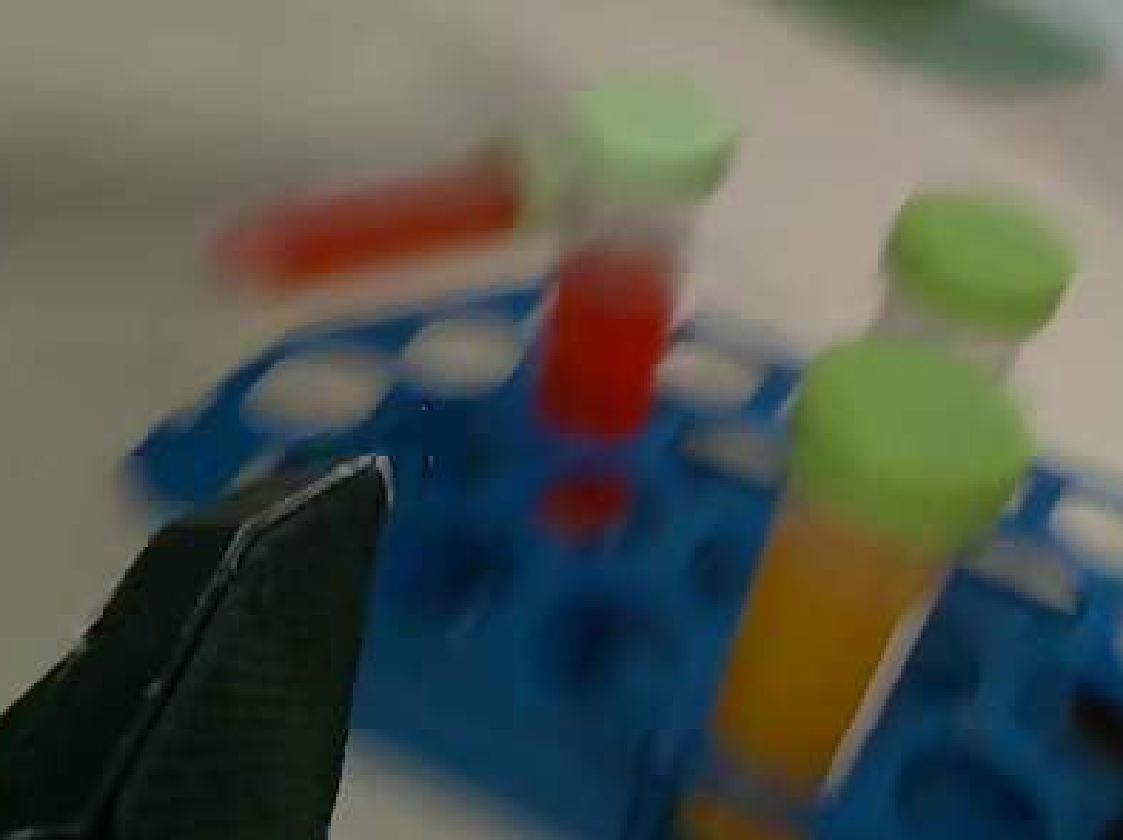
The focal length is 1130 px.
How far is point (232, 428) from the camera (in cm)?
23.9
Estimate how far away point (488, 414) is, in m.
0.25
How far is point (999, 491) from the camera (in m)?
0.15
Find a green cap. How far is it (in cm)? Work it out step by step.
Location: (907, 439)
Edges: (799, 385), (1013, 492)
Size in the image = sqrt((1013 - 799)^2 + (492 - 385)^2) = 239 px
Real size: about 3.3 cm
Depth = focal length * real size / size in the image = 1130 * 3.3 / 239 = 15.6 cm
